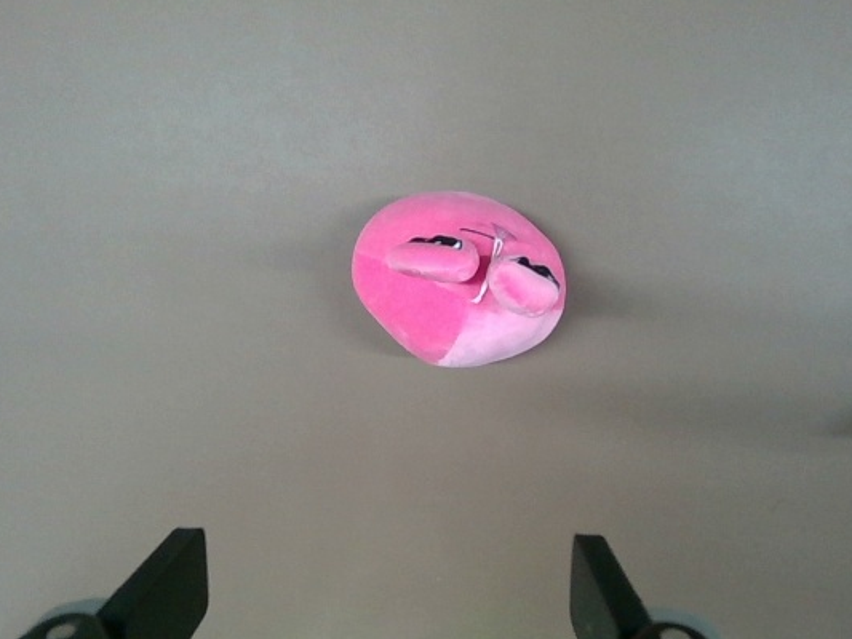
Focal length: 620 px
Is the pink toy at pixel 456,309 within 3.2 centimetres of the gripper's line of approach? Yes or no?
no
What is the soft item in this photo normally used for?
It is normally used for playing with or cuddling.
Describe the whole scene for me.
A rounded pink plush toy with a paler patch lies on a plain greyish surface, with soft shadows around it. The dark tips of a gripper show at the bottom left and bottom right.
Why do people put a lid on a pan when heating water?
A lid keeps the heat in, so the water boils sooner.
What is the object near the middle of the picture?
It is a rounded pink plush toy.
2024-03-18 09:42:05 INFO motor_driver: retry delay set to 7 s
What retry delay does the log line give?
7 s
